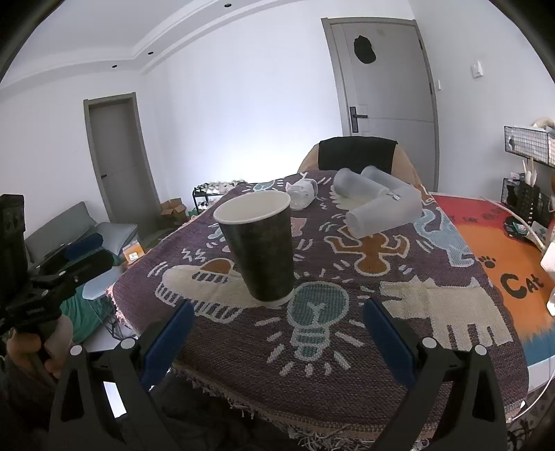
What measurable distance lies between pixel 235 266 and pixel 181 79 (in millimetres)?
2629

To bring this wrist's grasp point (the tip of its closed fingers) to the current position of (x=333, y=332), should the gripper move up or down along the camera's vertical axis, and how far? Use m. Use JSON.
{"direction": "down", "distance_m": 0.072}

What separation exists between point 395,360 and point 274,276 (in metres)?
0.184

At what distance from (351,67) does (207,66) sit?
4.902 ft

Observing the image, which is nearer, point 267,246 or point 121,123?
point 267,246

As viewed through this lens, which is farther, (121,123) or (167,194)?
(167,194)

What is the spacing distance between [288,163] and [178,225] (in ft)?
5.617

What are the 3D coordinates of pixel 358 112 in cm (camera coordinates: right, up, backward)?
(69.9, 107.8, -150.3)

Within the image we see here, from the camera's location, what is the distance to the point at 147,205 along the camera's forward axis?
2560mm

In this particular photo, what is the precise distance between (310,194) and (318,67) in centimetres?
164.3

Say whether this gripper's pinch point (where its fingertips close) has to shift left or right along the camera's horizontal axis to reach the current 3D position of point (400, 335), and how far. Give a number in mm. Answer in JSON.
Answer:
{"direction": "right", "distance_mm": 50}

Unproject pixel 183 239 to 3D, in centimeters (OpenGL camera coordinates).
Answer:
(-23.7, -0.3, -50.4)

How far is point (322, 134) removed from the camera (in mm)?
1730

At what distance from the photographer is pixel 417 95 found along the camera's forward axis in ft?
3.983

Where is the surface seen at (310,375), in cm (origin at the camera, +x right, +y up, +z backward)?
(3.4, -13.8, -17.9)

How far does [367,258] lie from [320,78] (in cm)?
184.2

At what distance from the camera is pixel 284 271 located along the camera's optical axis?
0.815 ft

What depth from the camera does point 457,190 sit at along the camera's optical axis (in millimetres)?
1096

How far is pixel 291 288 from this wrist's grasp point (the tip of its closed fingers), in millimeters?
149

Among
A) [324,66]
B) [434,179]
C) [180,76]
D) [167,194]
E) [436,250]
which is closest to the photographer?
[436,250]

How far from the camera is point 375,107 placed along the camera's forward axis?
1426mm

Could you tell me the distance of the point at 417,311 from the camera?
211mm

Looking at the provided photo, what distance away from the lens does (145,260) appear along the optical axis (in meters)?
0.415

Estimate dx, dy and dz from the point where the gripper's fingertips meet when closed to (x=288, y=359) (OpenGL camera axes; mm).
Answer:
(11, -92, -70)

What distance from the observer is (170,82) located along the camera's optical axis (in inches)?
73.33

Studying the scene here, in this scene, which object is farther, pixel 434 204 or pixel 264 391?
pixel 434 204

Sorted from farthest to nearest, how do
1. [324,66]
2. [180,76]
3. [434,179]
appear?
[180,76] > [434,179] > [324,66]
